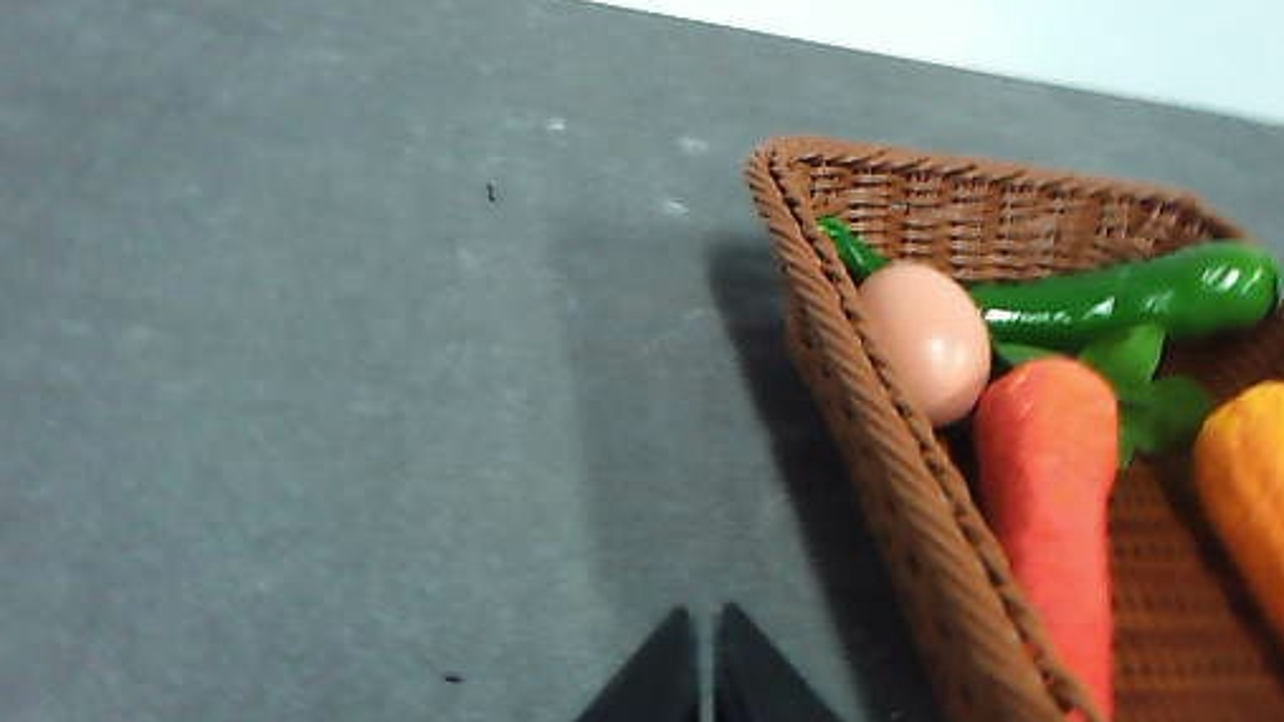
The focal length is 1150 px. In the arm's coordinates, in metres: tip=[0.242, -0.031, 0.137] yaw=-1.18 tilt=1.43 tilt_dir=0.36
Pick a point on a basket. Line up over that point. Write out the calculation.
Basket: pixel (943, 667)
Spot straight below the gripper: below the image
Error right in the image ≈ 0.074 m
Error up in the image ≈ 0.104 m
Image right, in the arm's axes = (cos(yaw), sin(yaw)) = (cos(-1.18), sin(-1.18)) = (0.381, -0.925)
Image up, in the arm's axes = (-sin(yaw), cos(yaw)) = (0.925, 0.381)
Move = error right × image right + error up × image up = 0.074 × (0.381, -0.925) + 0.104 × (0.925, 0.381) = (0.124, -0.029) m
New position = tip + move = (0.242, -0.031) + (0.124, -0.029) = (0.366, -0.060) m
Length of the move = √(0.124² + (-0.029)²) = 0.127 m
Lined up to begin with (within 0.02 m)? 0.127 ≥ 0.02, so no
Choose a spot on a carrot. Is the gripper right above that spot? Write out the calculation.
Carrot: pixel (1049, 515)
Spot straight below the gripper: below the image
Error right in the image ≈ 0.106 m
Error up in the image ≈ 0.150 m
Image right, in the arm's axes = (cos(yaw), sin(yaw)) = (cos(-1.18), sin(-1.18)) = (0.381, -0.925)
Image up, in the arm's axes = (-sin(yaw), cos(yaw)) = (0.925, 0.381)
Move = error right × image right + error up × image up = 0.106 × (0.381, -0.925) + 0.150 × (0.925, 0.381) = (0.179, -0.041) m
New position = tip + move = (0.242, -0.031) + (0.179, -0.041) = (0.421, -0.072) m
Length of the move = √(0.179² + (-0.041)²) = 0.184 m
Lined up (within 0.02 m)? 0.184 ≥ 0.02, so no
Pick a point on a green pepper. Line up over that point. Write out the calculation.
Green pepper: pixel (1133, 295)
Spot straight below the gripper: below the image
Error right in the image ≈ 0.164 m
Error up in the image ≈ 0.271 m
Image right, in the arm's axes = (cos(yaw), sin(yaw)) = (cos(-1.18), sin(-1.18)) = (0.381, -0.925)
Image up, in the arm's axes = (-sin(yaw), cos(yaw)) = (0.925, 0.381)
Move = error right × image right + error up × image up = 0.164 × (0.381, -0.925) + 0.271 × (0.925, 0.381) = (0.313, -0.048) m
New position = tip + move = (0.242, -0.031) + (0.313, -0.048) = (0.555, -0.079) m
Length of the move = √(0.313² + (-0.048)²) = 0.317 m
Lined up to begin with (within 0.02 m)? 0.317 ≥ 0.02, so no
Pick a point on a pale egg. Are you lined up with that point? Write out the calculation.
Pale egg: pixel (923, 343)
Spot straight below the gripper: below the image
Error right in the image ≈ 0.080 m
Error up in the image ≈ 0.216 m
Image right, in the arm's axes = (cos(yaw), sin(yaw)) = (cos(-1.18), sin(-1.18)) = (0.381, -0.925)
Image up, in the arm's axes = (-sin(yaw), cos(yaw)) = (0.925, 0.381)
Move = error right × image right + error up × image up = 0.080 × (0.381, -0.925) + 0.216 × (0.925, 0.381) = (0.230, 0.008) m
New position = tip + move = (0.242, -0.031) + (0.230, 0.008) = (0.472, -0.023) m
Length of the move = √(0.230² + 0.008²) = 0.230 m
Lined up (within 0.02 m)? 0.230 ≥ 0.02, so no
